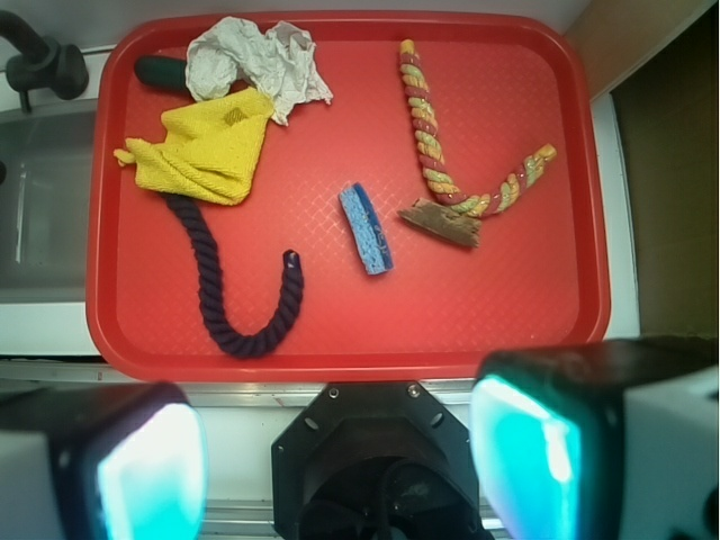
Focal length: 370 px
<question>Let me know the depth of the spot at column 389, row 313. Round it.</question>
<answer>I'd estimate 29 cm.</answer>
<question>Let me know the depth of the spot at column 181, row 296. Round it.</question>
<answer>I'd estimate 30 cm.</answer>
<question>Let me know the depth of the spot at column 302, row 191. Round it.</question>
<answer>I'd estimate 30 cm.</answer>
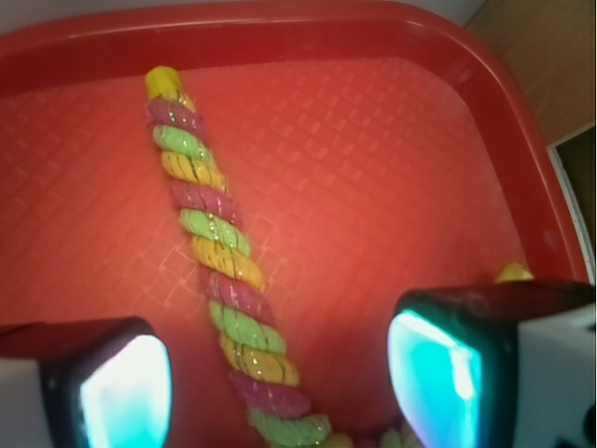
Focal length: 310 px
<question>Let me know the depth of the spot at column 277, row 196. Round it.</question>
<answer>I'd estimate 11 cm.</answer>
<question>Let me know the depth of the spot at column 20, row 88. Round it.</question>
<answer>I'd estimate 11 cm.</answer>
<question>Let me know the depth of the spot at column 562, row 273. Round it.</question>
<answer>I'd estimate 11 cm.</answer>
